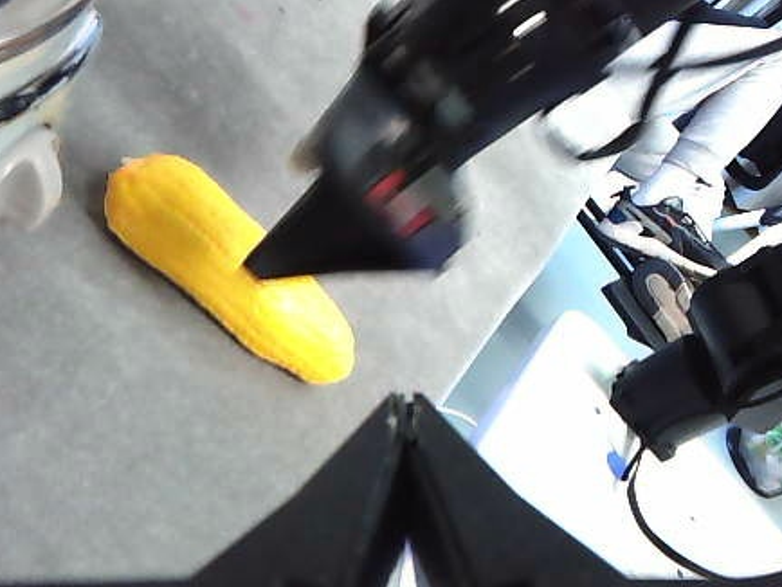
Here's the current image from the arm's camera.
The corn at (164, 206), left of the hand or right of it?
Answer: left
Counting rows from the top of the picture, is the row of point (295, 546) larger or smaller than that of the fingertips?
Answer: larger
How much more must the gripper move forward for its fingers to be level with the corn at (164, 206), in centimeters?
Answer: 21.8 centimeters
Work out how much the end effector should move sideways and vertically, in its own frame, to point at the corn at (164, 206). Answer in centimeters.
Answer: left 10.2 centimeters and down 3.0 centimeters
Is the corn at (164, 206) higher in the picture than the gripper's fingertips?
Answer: yes
